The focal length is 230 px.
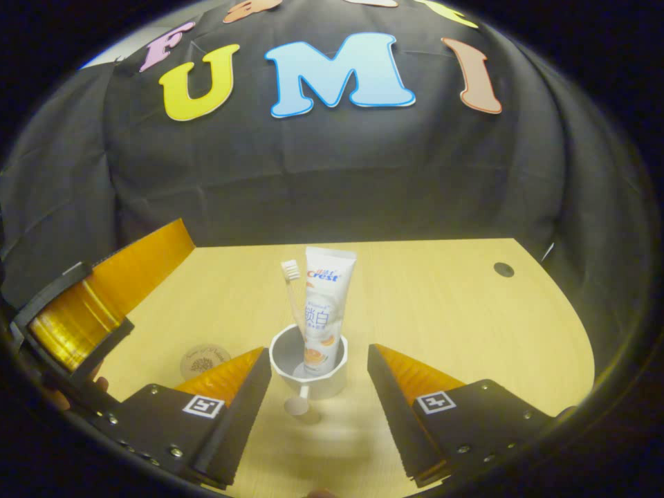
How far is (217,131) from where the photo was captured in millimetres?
502

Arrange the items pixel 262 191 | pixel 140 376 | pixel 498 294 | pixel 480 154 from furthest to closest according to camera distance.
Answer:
pixel 262 191 → pixel 480 154 → pixel 498 294 → pixel 140 376

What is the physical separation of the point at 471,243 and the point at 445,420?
0.566m

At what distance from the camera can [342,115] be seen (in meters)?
0.442

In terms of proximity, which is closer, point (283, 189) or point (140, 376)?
point (140, 376)

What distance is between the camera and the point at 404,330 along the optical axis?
27.8 centimetres

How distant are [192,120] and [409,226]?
28.30 inches

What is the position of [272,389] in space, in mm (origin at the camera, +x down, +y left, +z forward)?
(182, 66, 209)

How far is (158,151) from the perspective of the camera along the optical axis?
0.545 m

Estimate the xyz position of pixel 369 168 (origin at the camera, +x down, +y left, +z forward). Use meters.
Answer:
(-0.215, -0.090, 0.499)

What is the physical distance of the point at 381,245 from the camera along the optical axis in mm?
531

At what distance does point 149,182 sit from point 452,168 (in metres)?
0.983

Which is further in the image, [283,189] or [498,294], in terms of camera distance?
[283,189]

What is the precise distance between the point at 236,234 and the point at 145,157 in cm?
52.3

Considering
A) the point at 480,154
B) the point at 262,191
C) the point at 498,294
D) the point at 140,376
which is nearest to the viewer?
the point at 140,376

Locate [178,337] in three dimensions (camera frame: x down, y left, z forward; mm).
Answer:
(145, 230, 259)

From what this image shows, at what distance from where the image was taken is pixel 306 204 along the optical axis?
1.899 ft

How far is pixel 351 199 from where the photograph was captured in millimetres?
549

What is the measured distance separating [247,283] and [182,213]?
0.511m

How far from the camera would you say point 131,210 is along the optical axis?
65.0 cm

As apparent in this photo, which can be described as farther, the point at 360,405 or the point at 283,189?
the point at 283,189

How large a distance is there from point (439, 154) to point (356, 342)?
481 mm

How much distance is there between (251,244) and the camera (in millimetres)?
680
